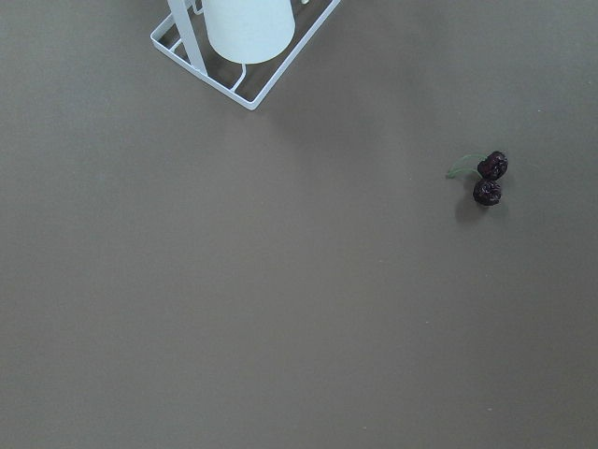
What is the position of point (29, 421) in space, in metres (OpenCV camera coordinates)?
(-0.235, 0.169, 0.375)

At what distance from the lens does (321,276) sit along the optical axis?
409mm

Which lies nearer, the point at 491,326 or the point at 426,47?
the point at 491,326

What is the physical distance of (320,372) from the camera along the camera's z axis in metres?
0.389

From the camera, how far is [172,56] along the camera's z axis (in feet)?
1.491

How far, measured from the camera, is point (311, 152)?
43.8 centimetres

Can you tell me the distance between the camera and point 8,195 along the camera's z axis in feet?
1.386

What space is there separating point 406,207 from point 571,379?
0.214 metres

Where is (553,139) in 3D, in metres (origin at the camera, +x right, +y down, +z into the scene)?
(0.261, -0.090, 0.445)

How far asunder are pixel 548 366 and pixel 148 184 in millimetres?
412

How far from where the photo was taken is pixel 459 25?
475mm

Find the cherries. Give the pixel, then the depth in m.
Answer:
(491, 180), 0.420 m

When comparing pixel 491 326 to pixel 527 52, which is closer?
pixel 491 326

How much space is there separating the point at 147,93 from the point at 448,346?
1.270 ft

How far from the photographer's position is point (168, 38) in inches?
18.29

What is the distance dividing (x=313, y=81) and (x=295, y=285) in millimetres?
214

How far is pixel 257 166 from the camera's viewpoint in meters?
0.433

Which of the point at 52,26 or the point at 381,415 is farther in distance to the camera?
the point at 52,26
